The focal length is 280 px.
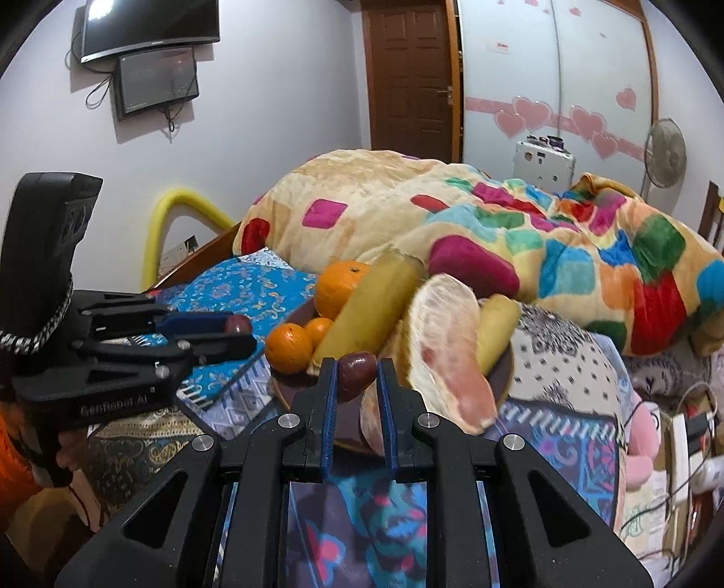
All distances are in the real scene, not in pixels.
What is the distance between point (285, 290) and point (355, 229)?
250mm

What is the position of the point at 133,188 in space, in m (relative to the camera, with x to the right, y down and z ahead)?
(-0.921, -0.467, 0.827)

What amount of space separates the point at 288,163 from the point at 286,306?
1704 millimetres

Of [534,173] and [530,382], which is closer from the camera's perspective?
[530,382]

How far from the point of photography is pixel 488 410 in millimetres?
129

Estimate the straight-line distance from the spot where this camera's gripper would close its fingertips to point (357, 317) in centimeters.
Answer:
6.2

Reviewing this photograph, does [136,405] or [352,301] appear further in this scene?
[352,301]

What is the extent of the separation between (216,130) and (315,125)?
36.33 inches

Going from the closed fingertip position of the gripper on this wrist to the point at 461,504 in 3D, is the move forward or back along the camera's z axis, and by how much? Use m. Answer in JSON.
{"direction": "back", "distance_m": 0.086}

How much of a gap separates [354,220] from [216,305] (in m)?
0.32

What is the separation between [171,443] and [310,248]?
1.467ft

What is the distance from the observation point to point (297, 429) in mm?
71

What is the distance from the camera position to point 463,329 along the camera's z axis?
160 millimetres

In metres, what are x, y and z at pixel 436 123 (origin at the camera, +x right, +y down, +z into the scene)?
(0.728, -1.565, 2.050)

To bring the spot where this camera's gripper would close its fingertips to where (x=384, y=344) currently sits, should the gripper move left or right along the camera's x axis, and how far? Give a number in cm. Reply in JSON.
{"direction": "right", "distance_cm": 2.0}

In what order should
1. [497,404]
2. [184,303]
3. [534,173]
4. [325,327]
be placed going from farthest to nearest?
1. [534,173]
2. [184,303]
3. [325,327]
4. [497,404]

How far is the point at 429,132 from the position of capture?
213.2 centimetres

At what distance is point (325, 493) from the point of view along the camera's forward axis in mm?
139

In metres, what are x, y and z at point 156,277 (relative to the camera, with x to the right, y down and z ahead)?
(-0.887, -0.099, 1.026)

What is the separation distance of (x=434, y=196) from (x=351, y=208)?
0.21 meters

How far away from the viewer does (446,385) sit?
0.14 meters

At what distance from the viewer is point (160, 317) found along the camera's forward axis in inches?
5.88

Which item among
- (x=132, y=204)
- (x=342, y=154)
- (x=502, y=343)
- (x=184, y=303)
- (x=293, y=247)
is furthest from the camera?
(x=132, y=204)

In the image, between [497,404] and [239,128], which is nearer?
[497,404]

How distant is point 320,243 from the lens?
54.0 centimetres

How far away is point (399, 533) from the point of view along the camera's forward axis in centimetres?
11.5

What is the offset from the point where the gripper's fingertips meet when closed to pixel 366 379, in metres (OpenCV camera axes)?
(0.004, -0.003, -0.014)
